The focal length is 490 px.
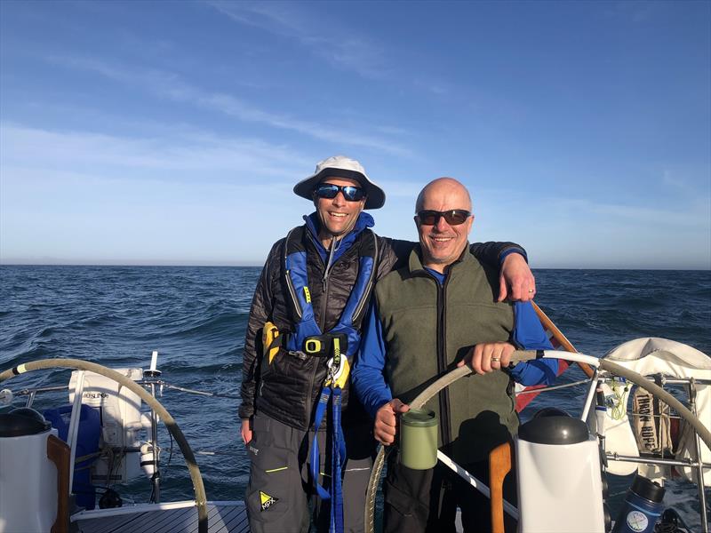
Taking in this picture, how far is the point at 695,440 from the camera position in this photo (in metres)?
2.95

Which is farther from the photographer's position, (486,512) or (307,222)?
(307,222)

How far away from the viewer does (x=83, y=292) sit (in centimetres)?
3778

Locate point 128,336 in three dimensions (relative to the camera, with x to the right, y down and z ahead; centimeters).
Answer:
(-816, 251, 1775)

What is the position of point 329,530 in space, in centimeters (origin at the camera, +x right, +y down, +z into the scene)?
(-16, 164, 307)

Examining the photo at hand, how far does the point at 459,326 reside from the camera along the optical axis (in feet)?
9.21

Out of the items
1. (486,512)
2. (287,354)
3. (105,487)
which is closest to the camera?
(486,512)

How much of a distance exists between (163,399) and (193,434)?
221 centimetres

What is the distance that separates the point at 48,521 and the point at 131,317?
22075mm

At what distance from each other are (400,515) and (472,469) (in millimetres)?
495

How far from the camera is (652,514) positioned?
9.16ft

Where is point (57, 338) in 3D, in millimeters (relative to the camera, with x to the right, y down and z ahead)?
(-10053, 2412, 16656)

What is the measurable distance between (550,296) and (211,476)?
32.0 metres

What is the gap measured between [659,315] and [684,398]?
17905mm

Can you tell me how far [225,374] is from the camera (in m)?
12.3

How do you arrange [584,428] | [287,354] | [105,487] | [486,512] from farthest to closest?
[105,487], [287,354], [486,512], [584,428]

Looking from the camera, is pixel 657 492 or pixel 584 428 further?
pixel 657 492

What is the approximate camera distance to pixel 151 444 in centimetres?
459

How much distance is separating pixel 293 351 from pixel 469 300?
1151 millimetres

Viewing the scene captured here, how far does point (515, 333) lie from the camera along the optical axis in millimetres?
2779

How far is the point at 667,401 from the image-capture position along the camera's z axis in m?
2.19

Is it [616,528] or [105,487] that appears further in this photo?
[105,487]

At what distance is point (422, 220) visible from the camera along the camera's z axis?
2.93 m
